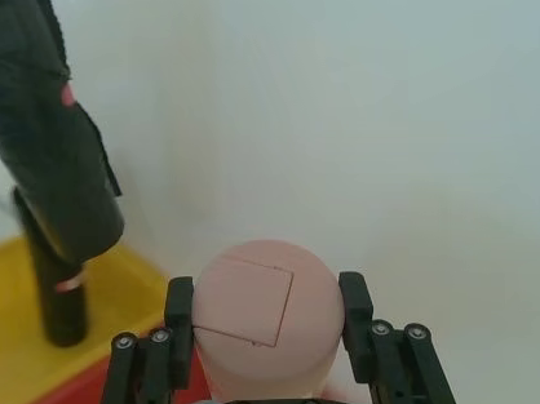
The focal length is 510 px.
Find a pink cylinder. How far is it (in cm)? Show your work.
Location: (262, 320)
Edge pixels: (193, 324), (343, 315)
Size in the image = sqrt((343 - 193)^2 + (324 - 315)^2) = 150 px
True size ≈ 4.8 cm
Distance from the camera = focal length * true size / size in the image = 510 * 4.8 / 150 = 16.3 cm
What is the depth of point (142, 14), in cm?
38.3
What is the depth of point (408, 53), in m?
0.264
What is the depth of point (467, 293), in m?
0.286
